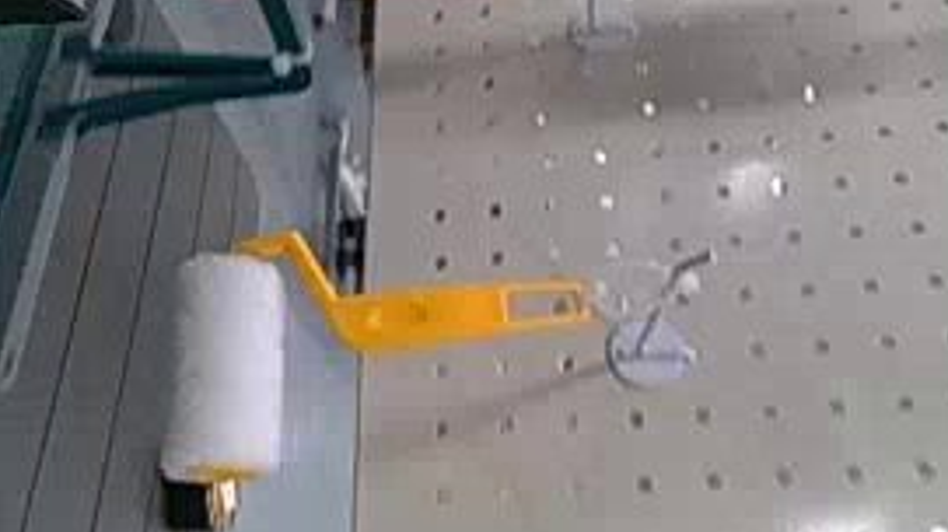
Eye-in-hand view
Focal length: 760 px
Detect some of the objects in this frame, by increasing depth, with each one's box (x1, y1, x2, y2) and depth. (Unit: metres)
yellow tool handle: [238, 231, 591, 350]; 0.279 m
white pegboard hook: [605, 252, 714, 388]; 0.349 m

